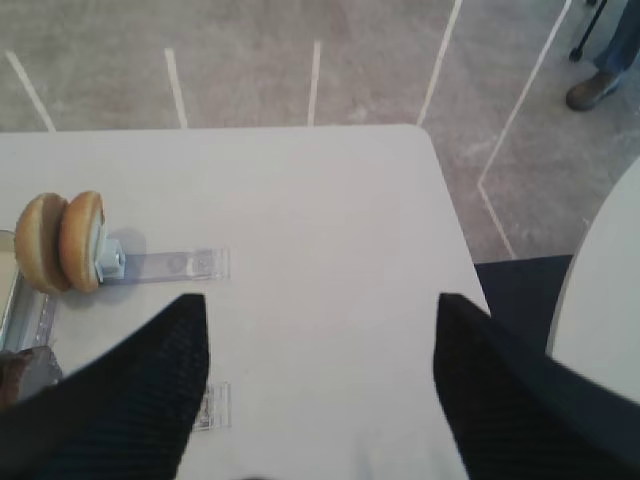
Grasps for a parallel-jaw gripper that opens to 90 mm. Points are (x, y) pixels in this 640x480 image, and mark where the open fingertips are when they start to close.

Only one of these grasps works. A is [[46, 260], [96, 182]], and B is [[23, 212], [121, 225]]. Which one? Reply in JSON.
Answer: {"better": "B", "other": "finger_hits_object"}

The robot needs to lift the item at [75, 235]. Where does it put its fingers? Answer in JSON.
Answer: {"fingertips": [[12, 236], [113, 228]]}

